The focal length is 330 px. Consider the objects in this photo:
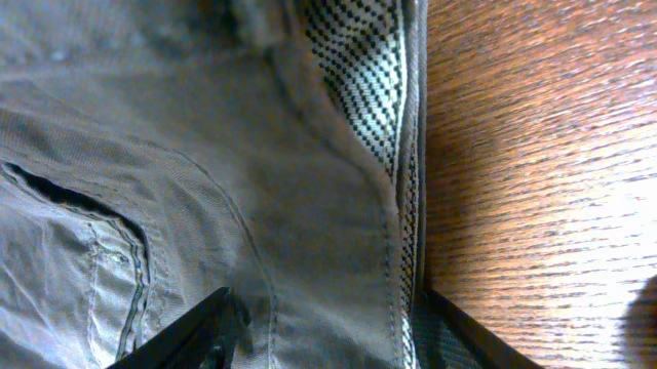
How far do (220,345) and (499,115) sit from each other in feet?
0.279

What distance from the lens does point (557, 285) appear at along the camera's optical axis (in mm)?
79

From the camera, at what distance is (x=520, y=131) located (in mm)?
72

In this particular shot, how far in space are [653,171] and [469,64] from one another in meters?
0.041

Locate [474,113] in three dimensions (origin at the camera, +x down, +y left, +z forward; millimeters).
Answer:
(-16, -34, 75)

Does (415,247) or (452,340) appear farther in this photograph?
(415,247)

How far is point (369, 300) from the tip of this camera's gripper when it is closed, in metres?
0.013

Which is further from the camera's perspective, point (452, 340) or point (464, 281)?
point (464, 281)

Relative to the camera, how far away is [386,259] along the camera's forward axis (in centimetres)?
8.9

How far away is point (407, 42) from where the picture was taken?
72mm

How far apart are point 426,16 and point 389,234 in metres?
0.052

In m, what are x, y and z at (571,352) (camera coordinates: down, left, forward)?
(0.042, -0.061, 0.082)

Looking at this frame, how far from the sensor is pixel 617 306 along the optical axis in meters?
0.075

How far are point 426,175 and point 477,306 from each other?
39 millimetres

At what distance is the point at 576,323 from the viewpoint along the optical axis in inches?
3.13

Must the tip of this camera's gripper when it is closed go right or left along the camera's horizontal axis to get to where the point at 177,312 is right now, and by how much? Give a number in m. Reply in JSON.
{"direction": "left", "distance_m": 0.055}

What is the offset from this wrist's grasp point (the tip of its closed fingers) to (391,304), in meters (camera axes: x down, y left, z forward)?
(-0.001, -0.018, -0.003)

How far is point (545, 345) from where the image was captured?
84 millimetres

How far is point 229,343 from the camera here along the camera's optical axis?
0.290ft

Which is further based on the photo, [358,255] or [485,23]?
[358,255]

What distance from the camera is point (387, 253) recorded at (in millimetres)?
88

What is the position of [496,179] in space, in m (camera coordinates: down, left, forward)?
(-0.001, -0.040, 0.078)

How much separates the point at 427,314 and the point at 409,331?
0.043ft

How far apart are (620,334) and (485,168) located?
4.9 centimetres
